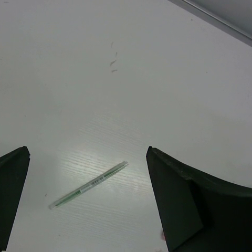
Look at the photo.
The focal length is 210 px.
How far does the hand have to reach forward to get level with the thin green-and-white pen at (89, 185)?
6.8 centimetres
